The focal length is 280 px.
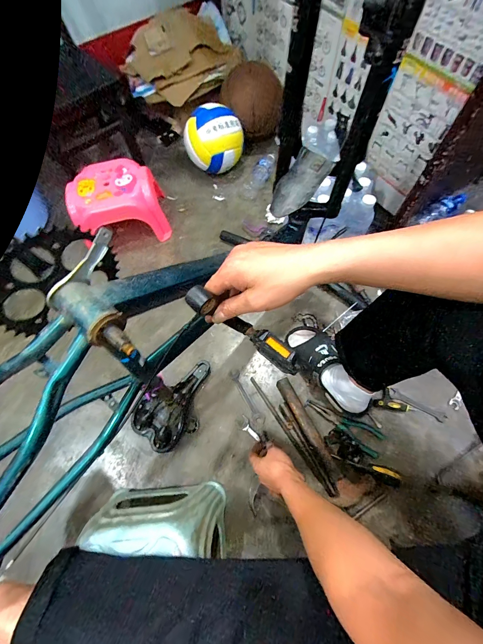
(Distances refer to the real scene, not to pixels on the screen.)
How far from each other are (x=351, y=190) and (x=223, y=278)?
2.018 feet

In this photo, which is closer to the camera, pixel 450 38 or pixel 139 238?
pixel 450 38

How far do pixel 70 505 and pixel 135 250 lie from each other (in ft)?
2.479

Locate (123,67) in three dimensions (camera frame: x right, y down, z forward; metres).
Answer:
(-0.435, -0.935, 1.035)

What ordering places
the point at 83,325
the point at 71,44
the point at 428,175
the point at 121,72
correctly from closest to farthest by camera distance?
the point at 83,325 → the point at 428,175 → the point at 71,44 → the point at 121,72

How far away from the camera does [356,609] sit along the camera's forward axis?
26.8cm

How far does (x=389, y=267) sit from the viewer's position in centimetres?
27.0

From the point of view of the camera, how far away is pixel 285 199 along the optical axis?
1.747 ft

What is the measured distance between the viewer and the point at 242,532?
2.294 ft

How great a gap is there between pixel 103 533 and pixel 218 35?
156.1cm

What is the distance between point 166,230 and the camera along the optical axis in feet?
3.065

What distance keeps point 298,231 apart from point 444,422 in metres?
0.603

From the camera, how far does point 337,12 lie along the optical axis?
0.730 m

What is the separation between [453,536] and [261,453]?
0.438 metres

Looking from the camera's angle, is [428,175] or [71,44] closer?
[428,175]

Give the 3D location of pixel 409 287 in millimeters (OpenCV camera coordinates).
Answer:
(166, -34, 278)

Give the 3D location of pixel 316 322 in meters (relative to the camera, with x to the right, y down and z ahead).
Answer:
(0.222, 0.001, 0.833)

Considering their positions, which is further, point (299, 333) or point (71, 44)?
point (71, 44)

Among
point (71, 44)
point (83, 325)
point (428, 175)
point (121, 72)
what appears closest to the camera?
point (83, 325)

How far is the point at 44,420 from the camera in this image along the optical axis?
0.972ft

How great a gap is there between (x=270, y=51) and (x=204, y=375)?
1.146 metres

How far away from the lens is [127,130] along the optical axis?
1072 millimetres

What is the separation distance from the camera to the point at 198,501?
1.885 ft
